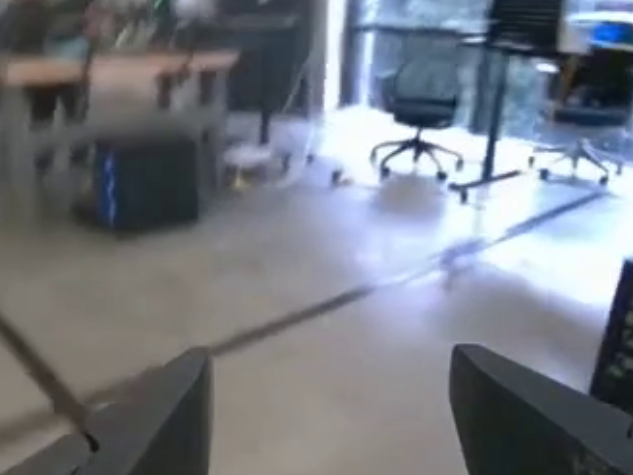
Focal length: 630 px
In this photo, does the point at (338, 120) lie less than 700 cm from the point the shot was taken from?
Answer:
yes
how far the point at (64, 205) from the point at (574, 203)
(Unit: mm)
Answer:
It comes to 2986 mm.
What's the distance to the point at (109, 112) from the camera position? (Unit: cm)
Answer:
Roughly 321.5 cm from the viewpoint.
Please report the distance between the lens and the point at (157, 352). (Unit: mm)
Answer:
2136 mm.
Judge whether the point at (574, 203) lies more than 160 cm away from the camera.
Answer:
yes
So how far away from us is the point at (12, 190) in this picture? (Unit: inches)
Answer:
About 122.1 in.
